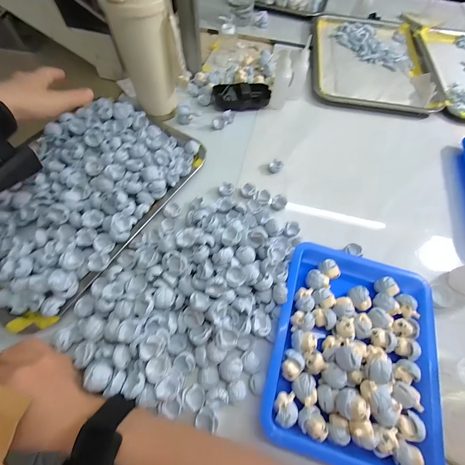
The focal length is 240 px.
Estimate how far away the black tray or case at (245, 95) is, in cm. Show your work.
Endpoints: (212, 97), (270, 97)
Physical size ≈ 11.4 cm
Size in pixels = 270 - 212 = 58 px
Distance from the camera = focal length · physical size / size in pixels = 240 · 11.4 / 58 = 47.2 cm
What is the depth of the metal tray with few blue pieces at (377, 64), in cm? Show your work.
Endpoints: (312, 87), (444, 101)
Physical size ≈ 31.0 cm
Size in pixels = √((444 - 312)² + (101 - 87)²) = 133 px
Distance from the camera = focal length · physical size / size in pixels = 240 · 31.0 / 133 = 55.9 cm
